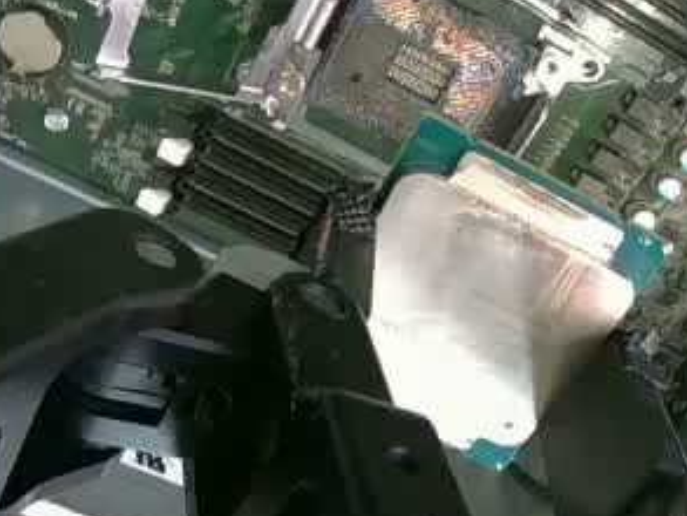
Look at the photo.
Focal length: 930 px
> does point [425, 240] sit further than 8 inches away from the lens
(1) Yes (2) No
2
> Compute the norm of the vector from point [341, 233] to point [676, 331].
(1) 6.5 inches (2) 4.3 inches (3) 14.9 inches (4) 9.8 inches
4
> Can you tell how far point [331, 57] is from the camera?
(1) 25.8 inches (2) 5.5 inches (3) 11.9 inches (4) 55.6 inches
3
